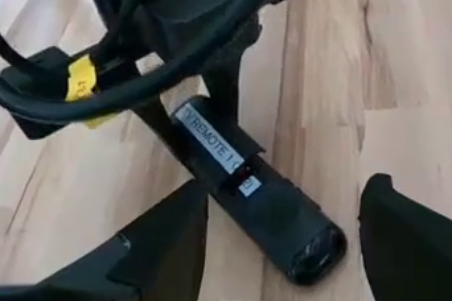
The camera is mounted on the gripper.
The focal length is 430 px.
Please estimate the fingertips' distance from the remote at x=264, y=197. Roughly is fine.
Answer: 152 mm.
